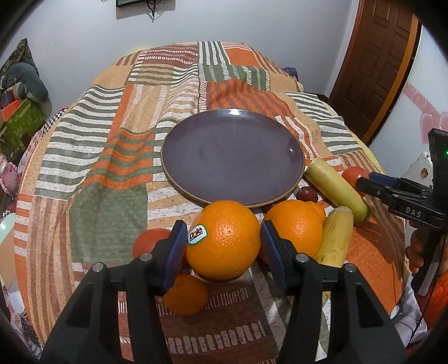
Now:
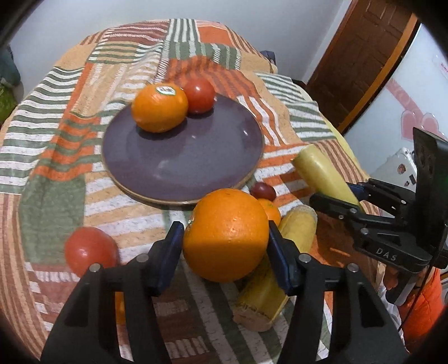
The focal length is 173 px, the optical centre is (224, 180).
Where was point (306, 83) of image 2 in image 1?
[328, 97]
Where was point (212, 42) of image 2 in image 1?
[242, 65]
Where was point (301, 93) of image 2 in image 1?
[327, 109]
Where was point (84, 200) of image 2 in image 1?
[147, 206]
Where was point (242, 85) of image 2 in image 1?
[277, 105]
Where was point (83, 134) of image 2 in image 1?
[137, 149]
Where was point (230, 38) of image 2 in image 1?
[256, 59]
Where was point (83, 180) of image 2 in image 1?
[144, 189]
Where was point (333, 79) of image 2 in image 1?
[354, 90]
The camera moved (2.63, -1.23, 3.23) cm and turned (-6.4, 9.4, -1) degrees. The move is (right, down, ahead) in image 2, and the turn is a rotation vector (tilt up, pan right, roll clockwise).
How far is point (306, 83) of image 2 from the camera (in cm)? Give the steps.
Same point in image 1: (328, 97)
Lens distortion: too large to triangulate
Estimated depth ≈ 178.2 cm
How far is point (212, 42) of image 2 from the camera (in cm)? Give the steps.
Same point in image 1: (242, 65)
Lens distortion: too large to triangulate
Estimated depth ≈ 38.2 cm
